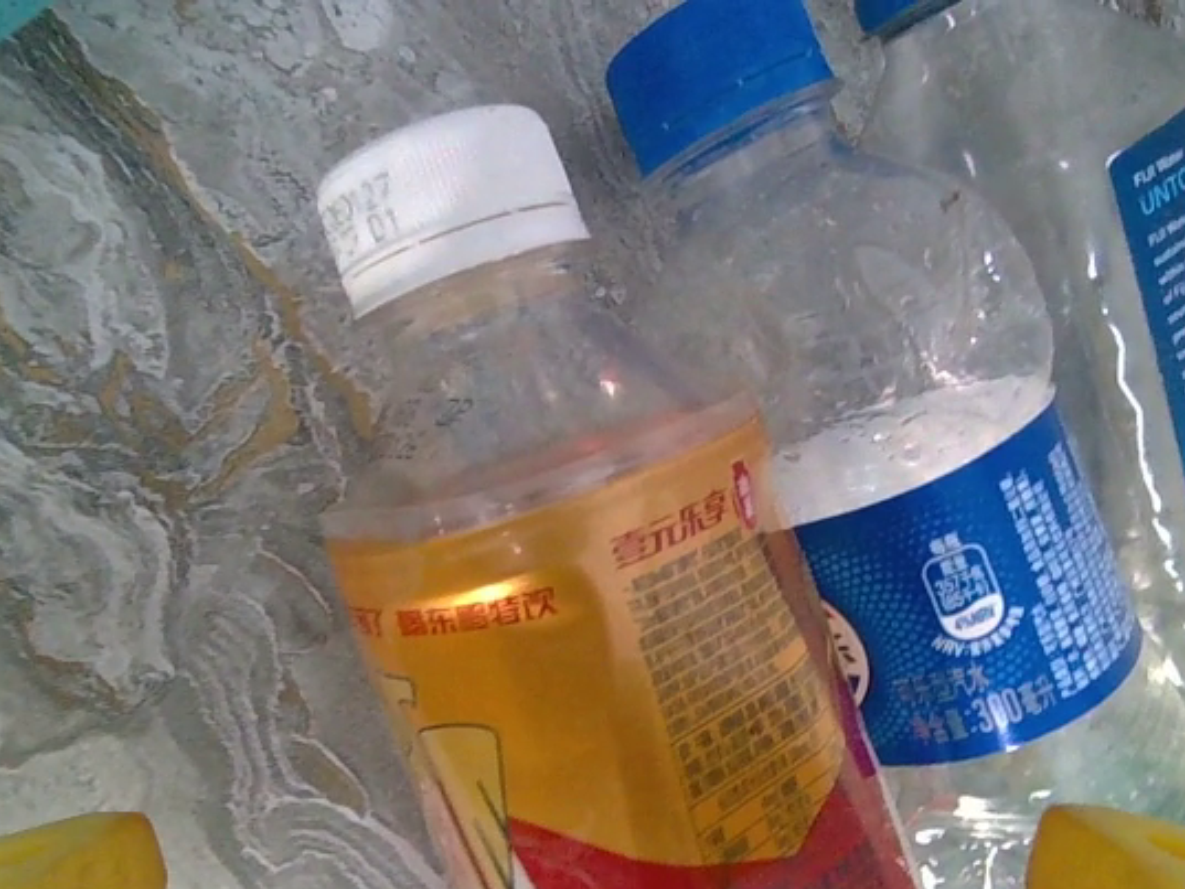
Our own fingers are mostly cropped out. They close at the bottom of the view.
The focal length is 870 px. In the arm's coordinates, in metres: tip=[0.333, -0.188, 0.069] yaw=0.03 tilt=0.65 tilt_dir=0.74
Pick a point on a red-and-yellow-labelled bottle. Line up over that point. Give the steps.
Red-and-yellow-labelled bottle: at (610, 662)
Where the gripper would land: (587, 856)
Offset right in the image ≈ 0.000 m
Offset up in the image ≈ 0.022 m
Image right, in the arm's axes = (cos(yaw), sin(yaw)) = (cos(0.03), sin(0.03)) = (1.000, 0.030)
Image up, in the arm's axes = (-sin(yaw), cos(yaw)) = (-0.030, 1.000)
Move = offset right × image right + offset up × image up = 0.000 × (1.000, 0.030) + 0.022 × (-0.030, 1.000) = (-0.001, 0.022) m
Target = tip + move = (0.333, -0.188) + (-0.001, 0.022) = (0.332, -0.166) m
Length of the move = √((-0.001)² + 0.022²) = 0.022 m
Lined up already (within 0.02 m)? 0.022 ≥ 0.02, so no
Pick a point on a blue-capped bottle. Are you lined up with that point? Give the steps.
Blue-capped bottle: at (930, 530)
Where the gripper would land: (587, 856)
Offset right in the image ≈ 0.050 m
Offset up in the image ≈ 0.034 m
Image right, in the arm's axes = (cos(yaw), sin(yaw)) = (cos(0.03), sin(0.03)) = (1.000, 0.030)
Image up, in the arm's axes = (-sin(yaw), cos(yaw)) = (-0.030, 1.000)
Move = offset right × image right + offset up × image up = 0.050 × (1.000, 0.030) + 0.034 × (-0.030, 1.000) = (0.049, 0.036) m
Target = tip + move = (0.333, -0.188) + (0.049, 0.036) = (0.382, -0.152) m
Length of the move = √(0.049² + 0.036²) = 0.061 m
Lined up (within 0.02 m)? 0.061 ≥ 0.02, so no
